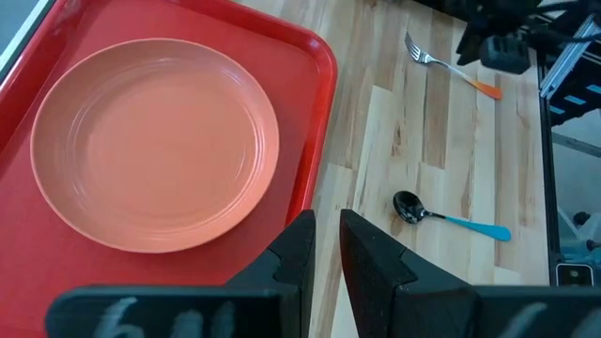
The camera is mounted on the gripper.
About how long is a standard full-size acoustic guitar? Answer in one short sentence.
A full-size acoustic guitar is about one metre long.
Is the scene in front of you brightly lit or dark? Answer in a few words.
Brightly lit
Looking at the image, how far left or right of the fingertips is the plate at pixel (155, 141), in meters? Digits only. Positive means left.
0.186
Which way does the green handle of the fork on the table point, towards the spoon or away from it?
The fork's handle is orange, not green, and it points to the right rather than directly towards or away from the spoon.
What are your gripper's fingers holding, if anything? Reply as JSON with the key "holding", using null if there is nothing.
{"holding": null}
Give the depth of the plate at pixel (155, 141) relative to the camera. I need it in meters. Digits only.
0.359
